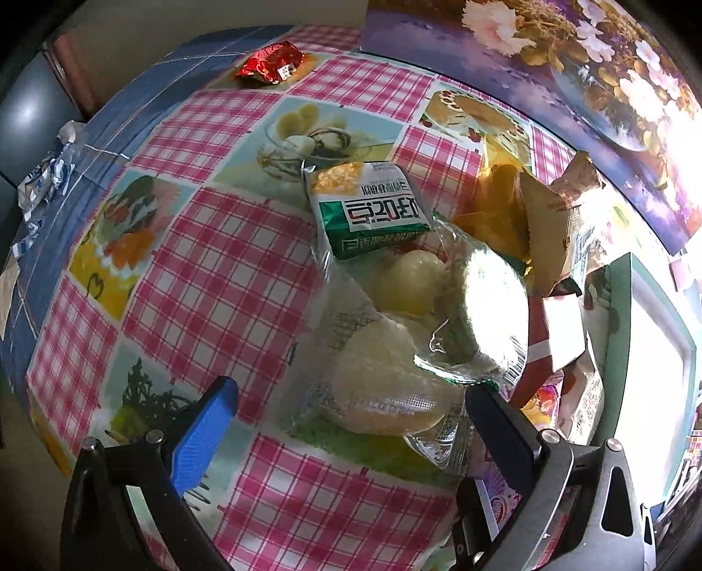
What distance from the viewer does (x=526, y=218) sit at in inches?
4.63

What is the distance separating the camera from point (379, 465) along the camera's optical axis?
126 mm

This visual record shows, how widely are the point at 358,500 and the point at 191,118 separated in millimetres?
348

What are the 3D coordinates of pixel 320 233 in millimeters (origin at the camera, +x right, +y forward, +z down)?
(-15, 130, -33)

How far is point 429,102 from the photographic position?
20.3 cm

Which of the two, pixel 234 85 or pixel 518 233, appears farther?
pixel 234 85

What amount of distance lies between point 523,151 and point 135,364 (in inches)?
14.56

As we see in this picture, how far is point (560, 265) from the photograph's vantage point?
110 millimetres

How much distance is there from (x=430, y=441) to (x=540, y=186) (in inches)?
5.20

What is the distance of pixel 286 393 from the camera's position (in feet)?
0.442

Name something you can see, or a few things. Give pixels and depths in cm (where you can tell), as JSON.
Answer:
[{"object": "small red packet", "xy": [272, 63]}, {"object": "green-and-white packet", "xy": [368, 206], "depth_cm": 13.6}, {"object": "checked tablecloth", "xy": [228, 281], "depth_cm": 15.0}, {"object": "crumpled blue-white wrapper", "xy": [44, 175]}]

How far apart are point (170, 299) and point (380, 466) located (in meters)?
0.161

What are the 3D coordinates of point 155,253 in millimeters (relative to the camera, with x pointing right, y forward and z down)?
(-138, 153, -34)

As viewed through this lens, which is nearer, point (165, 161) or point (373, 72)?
point (165, 161)

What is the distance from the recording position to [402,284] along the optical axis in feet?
0.377

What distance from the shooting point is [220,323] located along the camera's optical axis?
14.3 centimetres

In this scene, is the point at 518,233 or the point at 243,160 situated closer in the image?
the point at 518,233

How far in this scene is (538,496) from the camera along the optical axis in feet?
0.131
